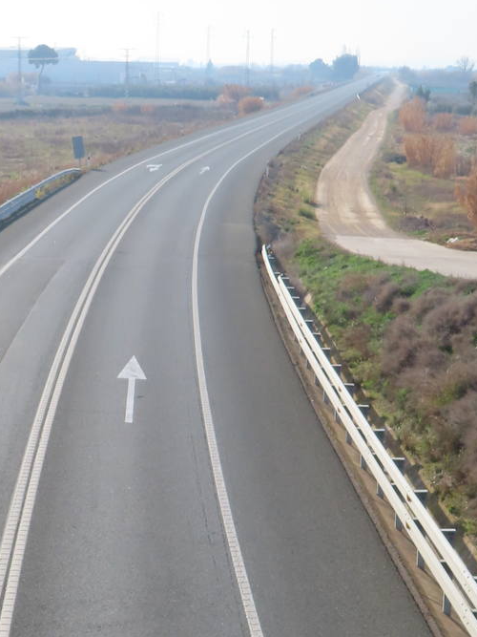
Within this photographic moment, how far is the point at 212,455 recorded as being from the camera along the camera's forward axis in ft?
51.2

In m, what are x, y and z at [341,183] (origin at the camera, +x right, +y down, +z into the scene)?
(5.19, -6.84, 58.75)

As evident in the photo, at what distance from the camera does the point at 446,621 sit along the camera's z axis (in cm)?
1105

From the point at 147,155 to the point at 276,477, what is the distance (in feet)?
170

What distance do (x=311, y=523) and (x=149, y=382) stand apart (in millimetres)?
6551

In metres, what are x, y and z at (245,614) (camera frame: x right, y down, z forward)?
(0.07, 2.90, 10.95)

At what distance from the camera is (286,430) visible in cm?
1688

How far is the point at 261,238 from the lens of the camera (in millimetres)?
35180

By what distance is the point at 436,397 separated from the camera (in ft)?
57.0

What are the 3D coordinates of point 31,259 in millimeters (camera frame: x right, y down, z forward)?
(-5656, -1616, 30565)

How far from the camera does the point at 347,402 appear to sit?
52.8ft

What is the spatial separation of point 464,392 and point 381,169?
50.7 meters

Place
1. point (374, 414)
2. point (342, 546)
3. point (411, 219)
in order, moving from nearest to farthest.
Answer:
point (342, 546) → point (374, 414) → point (411, 219)

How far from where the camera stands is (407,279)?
24.2 meters

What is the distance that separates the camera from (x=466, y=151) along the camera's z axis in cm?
7745

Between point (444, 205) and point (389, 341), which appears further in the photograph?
point (444, 205)

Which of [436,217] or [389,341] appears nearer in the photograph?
[389,341]

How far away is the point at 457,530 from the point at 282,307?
1198 cm

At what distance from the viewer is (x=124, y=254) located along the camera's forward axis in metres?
32.2

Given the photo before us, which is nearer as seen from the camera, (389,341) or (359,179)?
(389,341)

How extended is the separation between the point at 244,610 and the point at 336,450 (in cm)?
532

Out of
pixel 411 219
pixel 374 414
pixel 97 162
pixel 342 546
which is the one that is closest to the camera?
pixel 342 546

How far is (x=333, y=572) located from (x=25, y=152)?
69.1 meters
